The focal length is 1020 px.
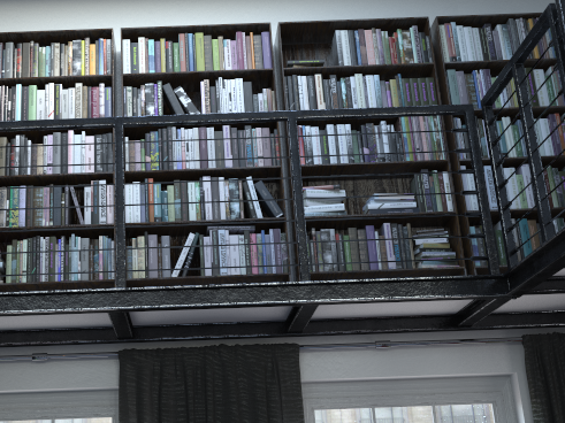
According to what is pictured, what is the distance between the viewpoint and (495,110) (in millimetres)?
5732

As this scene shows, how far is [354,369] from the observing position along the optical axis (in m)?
5.55

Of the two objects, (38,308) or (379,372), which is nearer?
(38,308)

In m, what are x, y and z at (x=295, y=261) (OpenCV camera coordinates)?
(0.06, 0.26, 5.51)

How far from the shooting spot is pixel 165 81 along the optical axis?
5.70 meters

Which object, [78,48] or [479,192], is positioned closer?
[479,192]

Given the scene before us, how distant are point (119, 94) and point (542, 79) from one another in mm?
2390

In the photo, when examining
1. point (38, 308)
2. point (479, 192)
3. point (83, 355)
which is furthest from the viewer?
point (83, 355)

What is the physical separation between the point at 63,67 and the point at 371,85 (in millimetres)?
1722

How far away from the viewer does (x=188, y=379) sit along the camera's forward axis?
5336mm

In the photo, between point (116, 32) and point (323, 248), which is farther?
point (116, 32)

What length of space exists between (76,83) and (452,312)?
2.38 meters

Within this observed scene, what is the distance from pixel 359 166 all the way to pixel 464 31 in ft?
3.36

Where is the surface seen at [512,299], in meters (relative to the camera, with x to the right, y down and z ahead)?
(1.12, 0.42, 5.28)

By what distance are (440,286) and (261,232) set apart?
1.08 m

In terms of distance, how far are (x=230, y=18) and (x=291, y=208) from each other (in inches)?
50.7

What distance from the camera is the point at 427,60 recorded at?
19.0ft

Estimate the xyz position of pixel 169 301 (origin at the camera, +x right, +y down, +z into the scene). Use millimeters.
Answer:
(-506, 402, 4615)

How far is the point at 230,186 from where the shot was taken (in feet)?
18.0

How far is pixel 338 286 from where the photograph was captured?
185 inches

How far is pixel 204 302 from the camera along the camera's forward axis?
15.2 ft

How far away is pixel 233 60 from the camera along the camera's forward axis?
18.7 ft

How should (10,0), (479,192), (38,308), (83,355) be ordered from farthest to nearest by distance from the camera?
(10,0) > (83,355) > (479,192) > (38,308)
